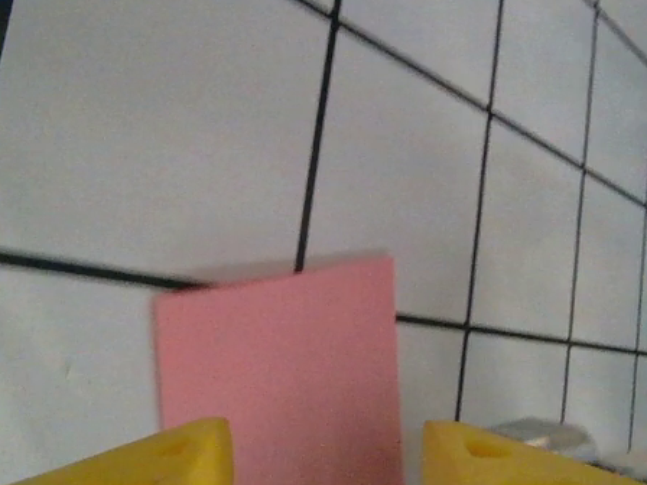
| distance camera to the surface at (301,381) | 7.5 in |
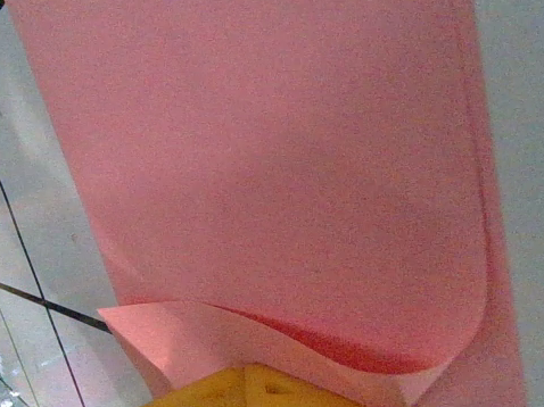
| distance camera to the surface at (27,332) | 8.7 in |
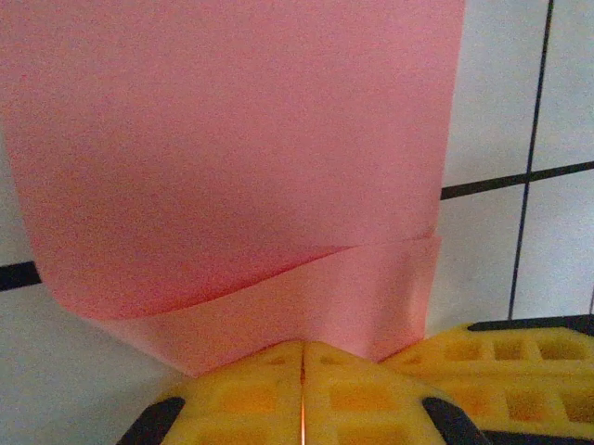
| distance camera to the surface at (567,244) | 7.1 in |
